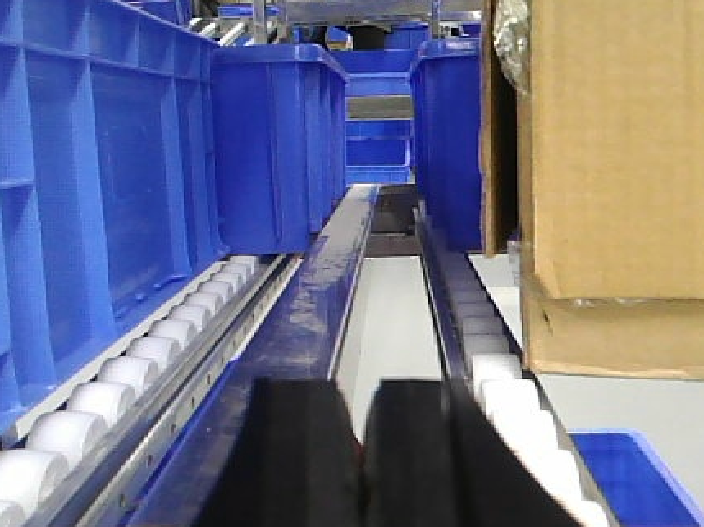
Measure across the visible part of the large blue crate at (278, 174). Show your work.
True size ~ 17.0 cm
Endpoints: (278, 45), (278, 252)
Apparent size = 252 - 45 = 207 px
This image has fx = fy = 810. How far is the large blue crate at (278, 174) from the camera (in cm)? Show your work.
Depth = focal length * true size / apparent size = 810 * 17.0 / 207 = 66.5 cm
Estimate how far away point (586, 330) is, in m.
0.348
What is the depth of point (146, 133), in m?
0.466
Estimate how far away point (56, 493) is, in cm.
28.0
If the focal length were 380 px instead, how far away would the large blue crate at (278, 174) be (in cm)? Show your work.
Depth = focal length * true size / apparent size = 380 * 17.0 / 207 = 31.2 cm
